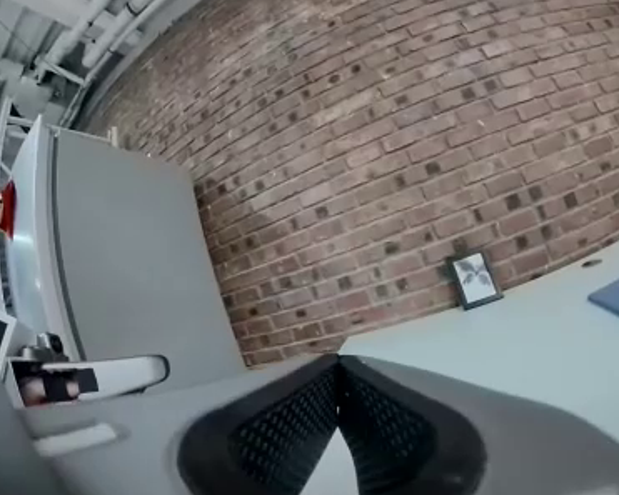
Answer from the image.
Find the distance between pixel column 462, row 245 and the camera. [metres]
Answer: 0.625 m.
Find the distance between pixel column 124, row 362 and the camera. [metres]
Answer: 0.175 m.
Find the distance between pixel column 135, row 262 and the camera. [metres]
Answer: 0.612 m.
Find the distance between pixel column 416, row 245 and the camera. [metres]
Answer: 0.679 m.
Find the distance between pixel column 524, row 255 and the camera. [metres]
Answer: 0.554 m.
